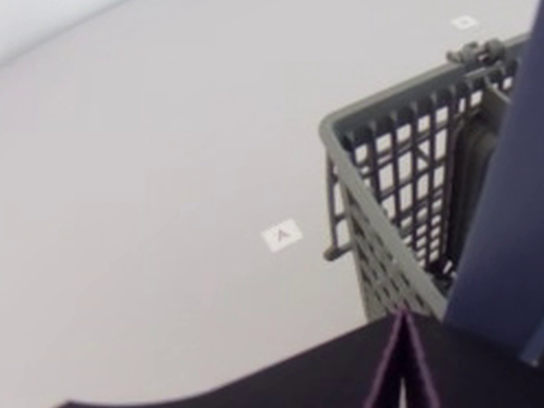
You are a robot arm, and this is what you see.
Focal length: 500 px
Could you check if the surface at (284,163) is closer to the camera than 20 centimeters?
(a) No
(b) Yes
(a)
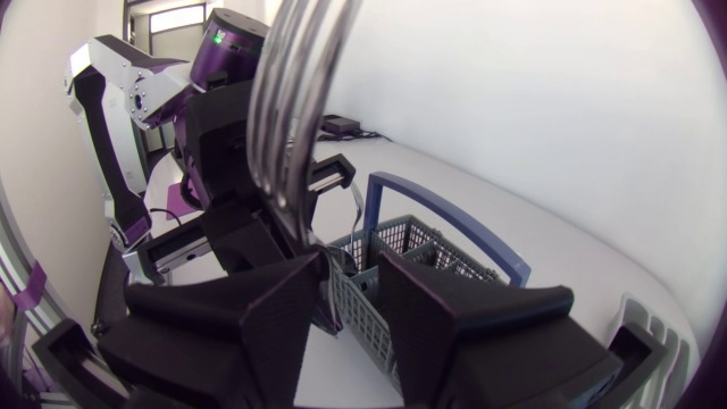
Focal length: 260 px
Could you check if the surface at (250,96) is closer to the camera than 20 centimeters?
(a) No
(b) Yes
(b)
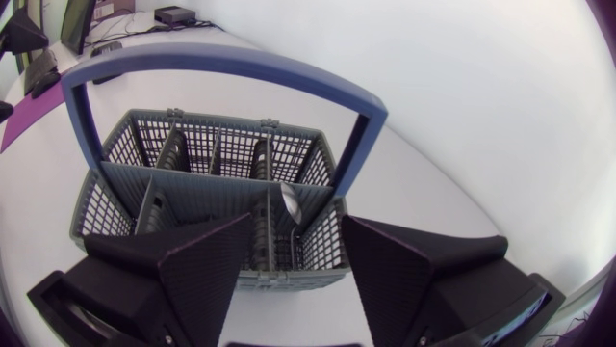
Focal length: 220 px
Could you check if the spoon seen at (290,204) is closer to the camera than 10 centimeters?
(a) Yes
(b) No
(b)
